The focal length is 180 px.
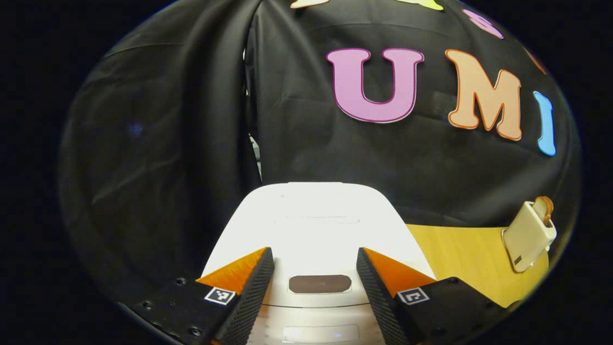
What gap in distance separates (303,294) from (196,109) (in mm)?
531

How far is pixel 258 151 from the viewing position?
66.2 centimetres

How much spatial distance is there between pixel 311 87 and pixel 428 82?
36.6 cm

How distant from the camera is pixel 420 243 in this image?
352 millimetres

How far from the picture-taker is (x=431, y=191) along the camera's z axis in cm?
49.1

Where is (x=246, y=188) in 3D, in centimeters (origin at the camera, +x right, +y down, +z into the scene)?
(-23.5, 6.8, 65.6)

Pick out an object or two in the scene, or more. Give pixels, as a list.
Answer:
- light wood table [471, 252]

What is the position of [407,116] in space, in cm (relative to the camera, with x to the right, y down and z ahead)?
(29.3, -19.1, 43.4)

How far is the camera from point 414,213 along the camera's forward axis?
55.0 cm

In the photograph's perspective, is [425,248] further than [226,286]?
Yes

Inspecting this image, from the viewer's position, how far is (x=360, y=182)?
1.926 ft

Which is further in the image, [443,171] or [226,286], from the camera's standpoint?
[443,171]

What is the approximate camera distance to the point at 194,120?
0.407 m

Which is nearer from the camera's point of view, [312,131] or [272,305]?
[272,305]

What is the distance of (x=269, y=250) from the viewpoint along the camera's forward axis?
13.8cm

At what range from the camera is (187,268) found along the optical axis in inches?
14.83

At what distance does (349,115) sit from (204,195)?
0.533 meters

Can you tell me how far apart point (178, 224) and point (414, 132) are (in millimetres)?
741
